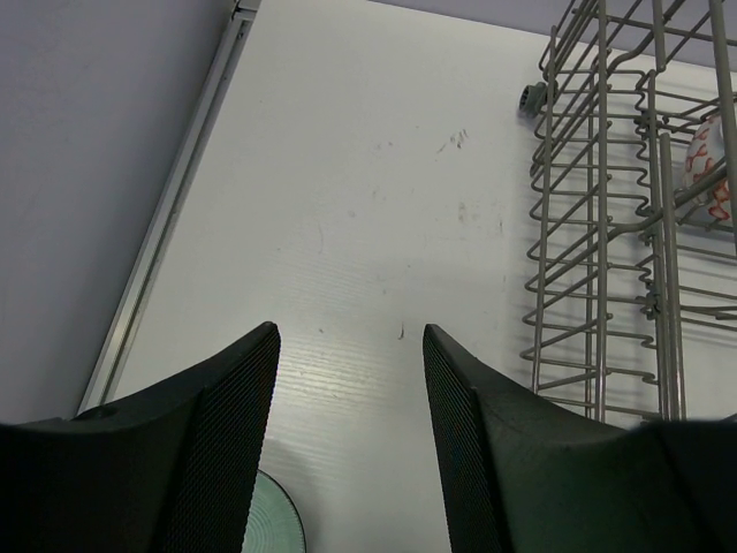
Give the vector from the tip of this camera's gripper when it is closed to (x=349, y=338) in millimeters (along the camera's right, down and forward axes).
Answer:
(-9, 33, 238)

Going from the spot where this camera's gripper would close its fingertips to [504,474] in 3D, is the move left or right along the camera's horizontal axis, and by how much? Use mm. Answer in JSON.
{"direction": "right", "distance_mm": 26}

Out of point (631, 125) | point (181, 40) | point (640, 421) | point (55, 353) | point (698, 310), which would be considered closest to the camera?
point (55, 353)

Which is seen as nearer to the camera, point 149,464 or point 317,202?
point 149,464

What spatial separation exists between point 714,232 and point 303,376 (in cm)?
41.6

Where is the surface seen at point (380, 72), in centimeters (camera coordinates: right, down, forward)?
(1.5, -22.7, 49.1)

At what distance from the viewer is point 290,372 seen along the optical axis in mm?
375

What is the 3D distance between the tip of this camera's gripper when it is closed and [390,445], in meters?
0.240

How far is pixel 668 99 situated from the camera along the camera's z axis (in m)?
0.498

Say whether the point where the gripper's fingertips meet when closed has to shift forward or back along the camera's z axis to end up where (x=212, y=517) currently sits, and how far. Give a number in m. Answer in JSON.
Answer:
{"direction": "back", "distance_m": 0.059}

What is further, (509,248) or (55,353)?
(509,248)

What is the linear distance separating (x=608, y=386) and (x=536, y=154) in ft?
0.765

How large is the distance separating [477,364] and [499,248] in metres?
0.339

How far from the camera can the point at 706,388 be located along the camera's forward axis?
38.1 centimetres

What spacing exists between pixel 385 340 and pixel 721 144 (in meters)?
0.314

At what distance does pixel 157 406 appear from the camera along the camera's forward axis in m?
0.078

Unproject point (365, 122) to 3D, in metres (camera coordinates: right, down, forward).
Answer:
(-0.001, -0.163, 0.467)

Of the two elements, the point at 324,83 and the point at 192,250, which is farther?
the point at 324,83

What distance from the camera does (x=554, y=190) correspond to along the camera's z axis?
0.440m

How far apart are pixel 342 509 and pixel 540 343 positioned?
0.197m

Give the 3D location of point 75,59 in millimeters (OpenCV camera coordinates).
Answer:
(-206, -155, 314)

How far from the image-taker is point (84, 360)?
38.2cm

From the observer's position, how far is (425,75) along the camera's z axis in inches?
19.40

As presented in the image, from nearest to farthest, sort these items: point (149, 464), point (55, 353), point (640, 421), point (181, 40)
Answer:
point (149, 464) → point (55, 353) → point (640, 421) → point (181, 40)

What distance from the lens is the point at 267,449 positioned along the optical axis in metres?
0.353

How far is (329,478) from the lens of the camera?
1.141ft

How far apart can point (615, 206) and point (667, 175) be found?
0.246 m
